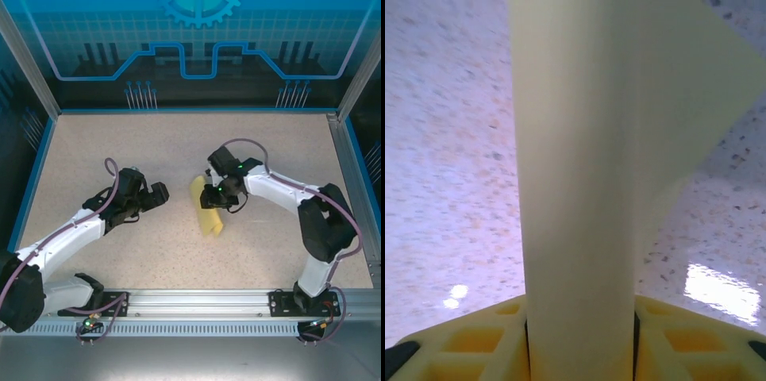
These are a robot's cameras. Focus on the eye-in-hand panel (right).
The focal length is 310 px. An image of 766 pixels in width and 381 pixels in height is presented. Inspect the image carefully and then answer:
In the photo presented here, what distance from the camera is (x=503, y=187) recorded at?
0.178 m

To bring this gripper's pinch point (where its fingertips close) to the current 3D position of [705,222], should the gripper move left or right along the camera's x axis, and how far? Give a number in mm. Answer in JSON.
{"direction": "right", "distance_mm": 56}

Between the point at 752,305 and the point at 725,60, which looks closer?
the point at 725,60

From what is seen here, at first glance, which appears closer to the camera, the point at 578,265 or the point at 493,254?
the point at 578,265

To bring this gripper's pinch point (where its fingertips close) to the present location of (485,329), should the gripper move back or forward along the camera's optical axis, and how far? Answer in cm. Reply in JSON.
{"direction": "back", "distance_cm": 2.3}

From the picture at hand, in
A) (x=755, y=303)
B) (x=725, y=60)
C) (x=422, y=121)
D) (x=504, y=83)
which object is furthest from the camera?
(x=422, y=121)

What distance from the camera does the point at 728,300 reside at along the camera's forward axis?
0.141 meters

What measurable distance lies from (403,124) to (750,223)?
204mm

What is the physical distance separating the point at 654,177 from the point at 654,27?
60 mm

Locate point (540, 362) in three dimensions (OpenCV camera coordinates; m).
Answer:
(-0.008, 0.039, 0.071)

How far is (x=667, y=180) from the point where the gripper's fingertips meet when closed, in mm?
70

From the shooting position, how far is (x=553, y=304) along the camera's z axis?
6.4 cm

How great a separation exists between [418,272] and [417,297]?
24 mm

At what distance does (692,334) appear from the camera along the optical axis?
0.227ft

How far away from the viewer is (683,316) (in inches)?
2.85

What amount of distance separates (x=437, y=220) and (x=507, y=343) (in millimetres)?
165

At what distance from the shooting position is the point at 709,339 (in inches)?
2.60

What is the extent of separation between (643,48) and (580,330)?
0.106m

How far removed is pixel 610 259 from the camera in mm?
62

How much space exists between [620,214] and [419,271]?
21.7cm

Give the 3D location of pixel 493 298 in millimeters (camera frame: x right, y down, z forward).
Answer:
(-54, 72, 205)

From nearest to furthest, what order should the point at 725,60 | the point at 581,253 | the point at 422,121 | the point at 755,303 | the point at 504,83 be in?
the point at 581,253 → the point at 725,60 → the point at 755,303 → the point at 504,83 → the point at 422,121

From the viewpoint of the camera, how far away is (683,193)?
0.137m

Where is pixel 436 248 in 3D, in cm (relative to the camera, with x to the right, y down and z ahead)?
(-9.7, 4.1, 21.6)

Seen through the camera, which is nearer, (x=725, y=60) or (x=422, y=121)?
(x=725, y=60)

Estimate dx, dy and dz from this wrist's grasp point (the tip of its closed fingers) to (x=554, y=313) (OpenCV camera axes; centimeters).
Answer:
(-0.6, -1.0, -2.8)

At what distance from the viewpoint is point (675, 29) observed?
0.387ft
